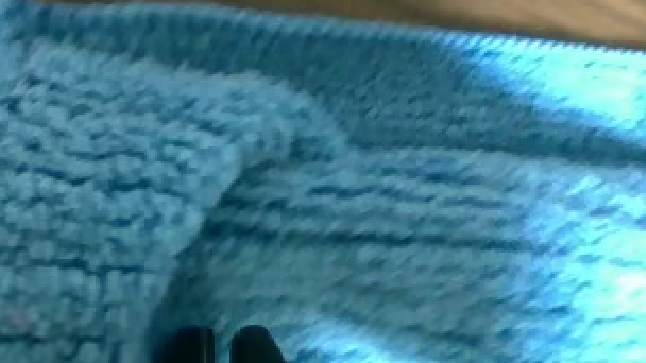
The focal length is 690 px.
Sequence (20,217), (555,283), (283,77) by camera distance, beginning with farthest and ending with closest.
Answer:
(555,283)
(283,77)
(20,217)

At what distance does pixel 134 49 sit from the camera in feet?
0.32

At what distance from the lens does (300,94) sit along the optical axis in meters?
0.11

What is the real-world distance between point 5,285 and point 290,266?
0.04 m

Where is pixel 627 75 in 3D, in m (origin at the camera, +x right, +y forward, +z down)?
(0.059, 0.145, -0.021)

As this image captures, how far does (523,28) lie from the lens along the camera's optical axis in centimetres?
14.1

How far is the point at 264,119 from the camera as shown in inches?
4.12

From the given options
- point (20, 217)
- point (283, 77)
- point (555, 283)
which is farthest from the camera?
point (555, 283)

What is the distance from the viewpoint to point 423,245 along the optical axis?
119 mm

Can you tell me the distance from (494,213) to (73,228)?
7.2 cm

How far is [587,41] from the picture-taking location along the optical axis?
150 mm

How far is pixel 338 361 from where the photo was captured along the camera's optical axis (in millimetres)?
112

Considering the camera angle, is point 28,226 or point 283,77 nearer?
point 28,226

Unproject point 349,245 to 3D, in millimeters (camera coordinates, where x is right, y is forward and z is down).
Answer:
(4, 113, 10)

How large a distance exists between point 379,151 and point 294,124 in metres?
0.02

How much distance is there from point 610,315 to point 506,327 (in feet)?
0.07

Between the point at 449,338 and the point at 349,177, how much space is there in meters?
0.03

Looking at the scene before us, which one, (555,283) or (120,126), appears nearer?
(120,126)

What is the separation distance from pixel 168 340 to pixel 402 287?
1.57 inches

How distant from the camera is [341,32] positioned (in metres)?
0.12

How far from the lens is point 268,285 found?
0.351ft

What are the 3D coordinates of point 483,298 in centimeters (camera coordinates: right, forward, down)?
(2.6, 12.3, 1.9)
